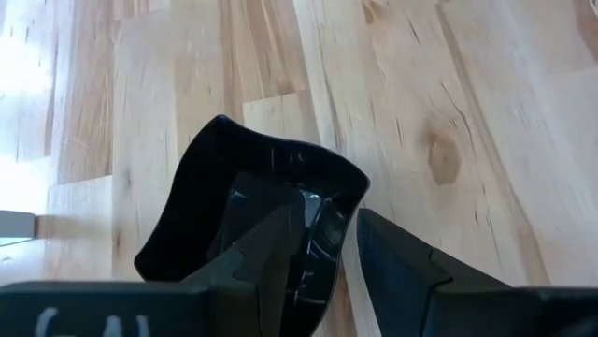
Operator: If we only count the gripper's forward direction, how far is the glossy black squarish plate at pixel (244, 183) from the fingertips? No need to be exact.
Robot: 5 cm
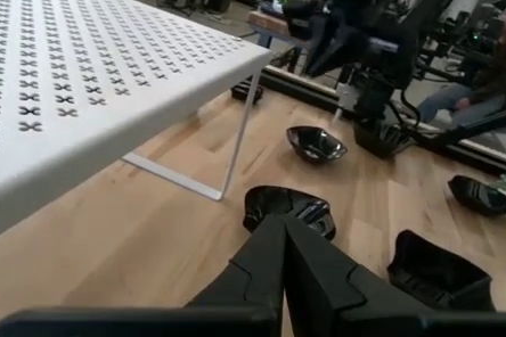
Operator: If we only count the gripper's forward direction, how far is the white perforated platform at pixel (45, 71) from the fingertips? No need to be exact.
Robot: 7 cm
